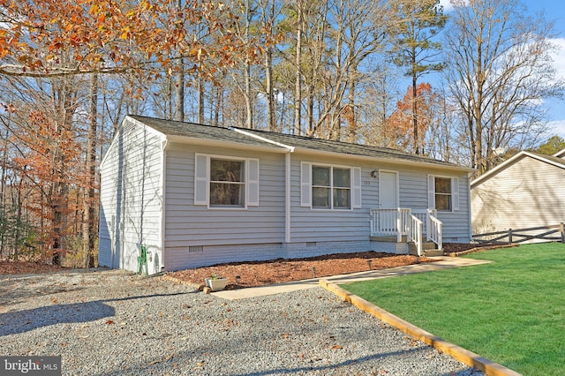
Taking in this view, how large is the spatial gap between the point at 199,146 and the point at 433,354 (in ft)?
22.7

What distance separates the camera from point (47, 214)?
14.8 metres

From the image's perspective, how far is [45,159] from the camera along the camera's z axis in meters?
14.5

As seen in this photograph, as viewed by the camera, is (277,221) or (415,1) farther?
(415,1)

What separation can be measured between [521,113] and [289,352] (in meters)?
27.1

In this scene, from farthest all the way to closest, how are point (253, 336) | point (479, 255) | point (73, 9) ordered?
point (479, 255) → point (73, 9) → point (253, 336)

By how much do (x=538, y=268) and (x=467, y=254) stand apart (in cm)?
315

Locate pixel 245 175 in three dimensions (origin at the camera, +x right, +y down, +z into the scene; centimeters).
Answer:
(-93, -33, 976)

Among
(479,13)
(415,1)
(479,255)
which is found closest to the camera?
(479,255)

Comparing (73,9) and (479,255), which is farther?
(479,255)

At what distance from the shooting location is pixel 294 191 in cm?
1045

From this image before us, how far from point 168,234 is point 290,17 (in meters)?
15.8

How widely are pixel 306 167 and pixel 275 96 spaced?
14857 mm

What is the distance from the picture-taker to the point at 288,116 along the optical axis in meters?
25.3

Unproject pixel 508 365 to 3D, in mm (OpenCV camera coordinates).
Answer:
(1949, 1537, 3312)

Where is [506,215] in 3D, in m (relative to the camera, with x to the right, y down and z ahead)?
(11.41, 1.42, 19.55)

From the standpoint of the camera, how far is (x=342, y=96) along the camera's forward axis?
19.9 meters

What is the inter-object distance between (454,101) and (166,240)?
78.5 feet

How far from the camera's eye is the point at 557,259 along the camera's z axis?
30.5 ft

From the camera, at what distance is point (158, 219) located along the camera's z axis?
877 centimetres

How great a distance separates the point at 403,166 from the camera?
12852 millimetres

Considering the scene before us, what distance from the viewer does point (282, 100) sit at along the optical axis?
82.9 ft
